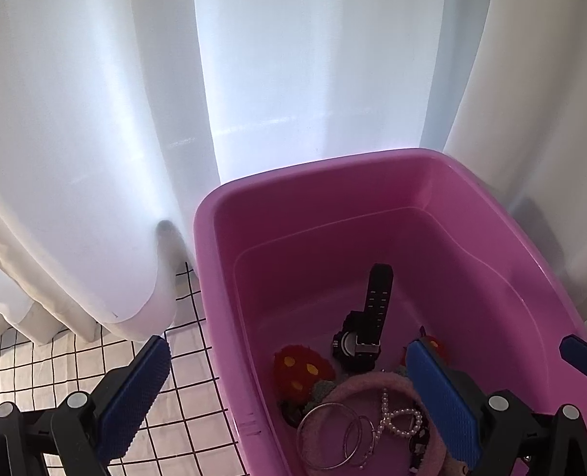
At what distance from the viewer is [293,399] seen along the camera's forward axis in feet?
0.88

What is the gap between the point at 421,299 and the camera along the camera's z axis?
0.34m

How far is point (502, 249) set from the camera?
222 mm

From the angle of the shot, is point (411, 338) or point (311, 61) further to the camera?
point (411, 338)

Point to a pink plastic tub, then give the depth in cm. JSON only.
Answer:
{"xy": [211, 242], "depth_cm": 18.9}

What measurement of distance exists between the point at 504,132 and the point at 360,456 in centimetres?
35.0

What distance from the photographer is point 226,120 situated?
0.798ft

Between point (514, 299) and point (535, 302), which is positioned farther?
point (514, 299)

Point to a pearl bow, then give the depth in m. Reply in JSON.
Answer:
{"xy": [400, 416], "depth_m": 0.255}

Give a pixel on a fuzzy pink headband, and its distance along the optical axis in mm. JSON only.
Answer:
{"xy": [365, 384], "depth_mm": 262}

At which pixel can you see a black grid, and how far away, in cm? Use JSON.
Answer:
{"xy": [182, 445], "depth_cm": 24.9}

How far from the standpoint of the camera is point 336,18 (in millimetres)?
193

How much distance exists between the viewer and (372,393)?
27.1 centimetres

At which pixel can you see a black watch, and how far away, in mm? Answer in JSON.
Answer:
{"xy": [362, 334], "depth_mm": 277}

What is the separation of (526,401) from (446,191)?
0.764 feet

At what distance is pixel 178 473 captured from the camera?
227 millimetres

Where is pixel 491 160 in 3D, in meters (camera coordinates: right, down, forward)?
(0.189, -0.077, 0.232)

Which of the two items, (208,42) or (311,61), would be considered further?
(311,61)

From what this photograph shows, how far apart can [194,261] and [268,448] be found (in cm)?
25.9

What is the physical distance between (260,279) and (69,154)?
21.2 centimetres

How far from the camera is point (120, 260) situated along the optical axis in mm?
240

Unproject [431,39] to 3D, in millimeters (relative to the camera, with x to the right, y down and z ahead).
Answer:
(121, -177, 199)
